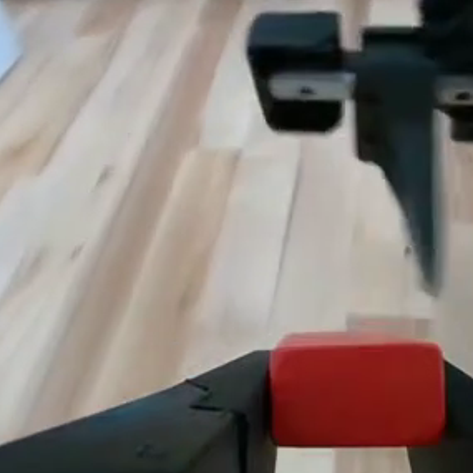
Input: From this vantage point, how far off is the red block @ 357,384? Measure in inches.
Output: 3.2 inches.
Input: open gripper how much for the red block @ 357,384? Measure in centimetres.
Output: 1.7 centimetres.
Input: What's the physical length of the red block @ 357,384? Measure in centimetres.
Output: 2.6 centimetres.
